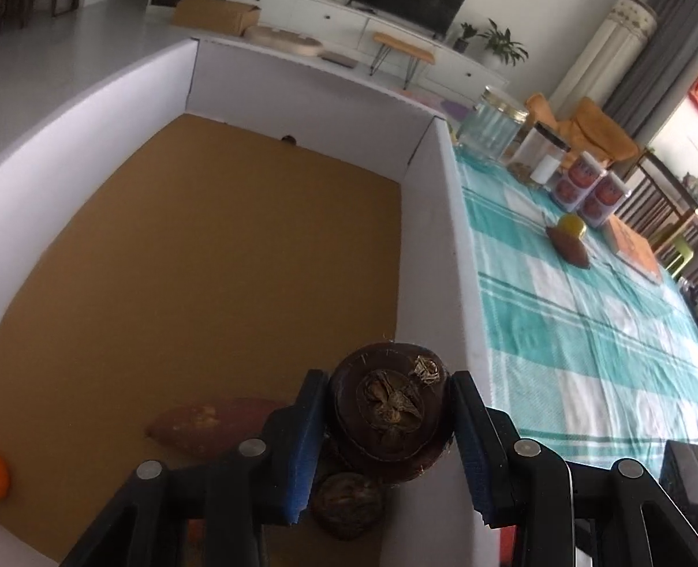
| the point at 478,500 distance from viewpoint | 71 millimetres |
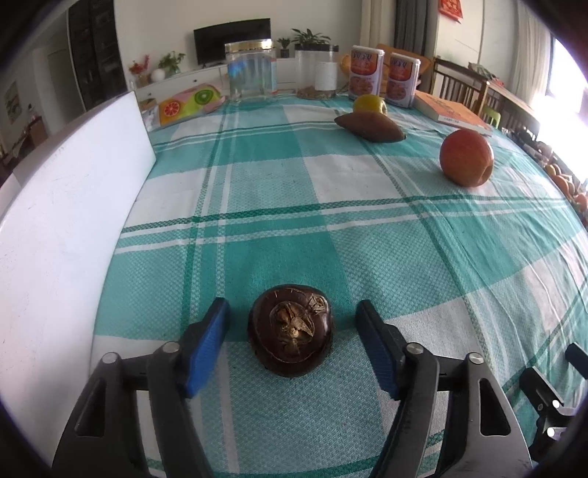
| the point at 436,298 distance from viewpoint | 121 millimetres |
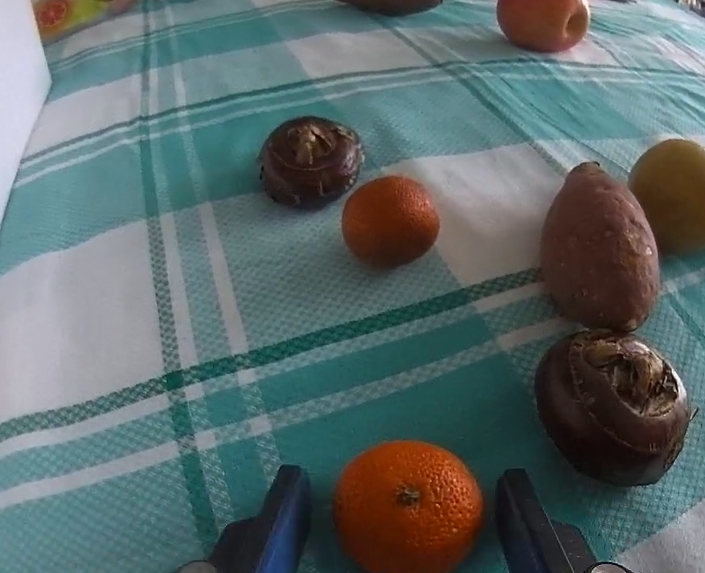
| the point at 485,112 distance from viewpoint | 248 millimetres |
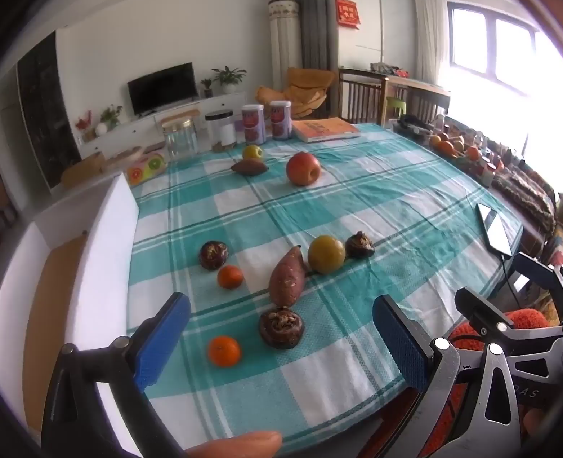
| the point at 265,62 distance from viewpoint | 2347 millimetres |
